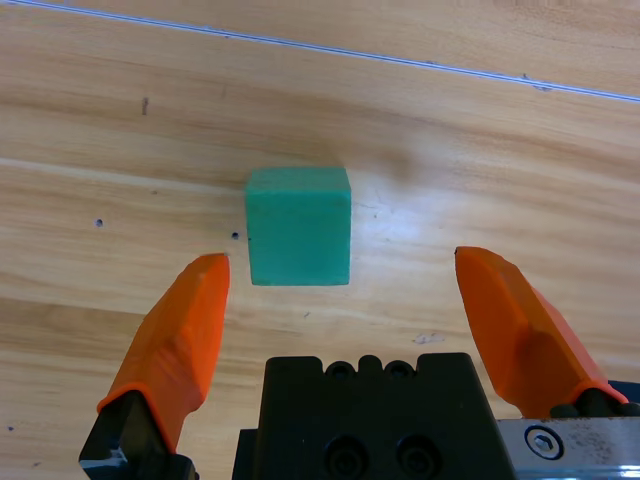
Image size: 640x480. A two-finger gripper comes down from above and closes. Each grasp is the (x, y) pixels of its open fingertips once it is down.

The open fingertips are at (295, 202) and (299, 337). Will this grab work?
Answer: No

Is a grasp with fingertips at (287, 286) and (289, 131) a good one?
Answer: Yes

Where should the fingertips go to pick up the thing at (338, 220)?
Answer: [[234, 216], [370, 214]]

